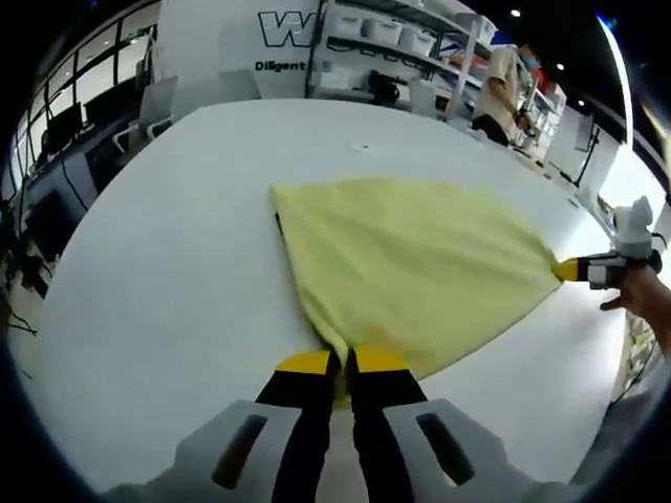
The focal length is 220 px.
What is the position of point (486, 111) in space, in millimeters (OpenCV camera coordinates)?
(913, -866, 957)

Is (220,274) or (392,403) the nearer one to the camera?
(392,403)

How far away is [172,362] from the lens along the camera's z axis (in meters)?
0.097

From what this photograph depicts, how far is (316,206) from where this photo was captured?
20.2 cm

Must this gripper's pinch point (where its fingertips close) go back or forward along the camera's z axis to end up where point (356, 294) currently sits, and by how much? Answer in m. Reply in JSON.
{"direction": "forward", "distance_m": 0.021}

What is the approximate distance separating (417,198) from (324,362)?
20.9 centimetres

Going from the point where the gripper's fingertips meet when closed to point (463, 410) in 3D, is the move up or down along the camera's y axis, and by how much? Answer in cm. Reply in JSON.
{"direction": "down", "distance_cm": 5.4}

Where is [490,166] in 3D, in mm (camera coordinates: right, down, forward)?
(429, -241, 499)

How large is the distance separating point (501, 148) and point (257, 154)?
129.9 cm

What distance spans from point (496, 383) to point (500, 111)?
4.988 ft

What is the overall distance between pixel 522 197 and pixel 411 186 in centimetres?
38.0

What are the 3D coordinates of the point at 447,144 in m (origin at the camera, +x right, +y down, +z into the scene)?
(0.310, -0.309, 0.540)

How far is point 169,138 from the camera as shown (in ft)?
1.163

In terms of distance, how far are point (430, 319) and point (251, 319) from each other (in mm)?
120

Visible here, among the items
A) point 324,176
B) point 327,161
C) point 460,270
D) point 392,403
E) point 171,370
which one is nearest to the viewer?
point 392,403

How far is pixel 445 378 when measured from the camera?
4.58 inches

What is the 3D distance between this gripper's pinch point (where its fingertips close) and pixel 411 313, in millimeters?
53

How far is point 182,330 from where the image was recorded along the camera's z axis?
11.3cm

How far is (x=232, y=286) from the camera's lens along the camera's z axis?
144 millimetres

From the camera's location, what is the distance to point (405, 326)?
0.133 m

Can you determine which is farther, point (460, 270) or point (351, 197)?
point (351, 197)

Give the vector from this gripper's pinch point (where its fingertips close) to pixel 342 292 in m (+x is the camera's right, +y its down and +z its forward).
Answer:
(0.004, -0.022, 0.021)

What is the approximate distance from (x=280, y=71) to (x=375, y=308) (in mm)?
2581

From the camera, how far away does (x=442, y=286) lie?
0.517ft

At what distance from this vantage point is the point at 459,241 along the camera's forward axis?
19.4 cm

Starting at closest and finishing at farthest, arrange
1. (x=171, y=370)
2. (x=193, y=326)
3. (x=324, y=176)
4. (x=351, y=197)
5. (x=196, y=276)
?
(x=171, y=370), (x=193, y=326), (x=196, y=276), (x=351, y=197), (x=324, y=176)
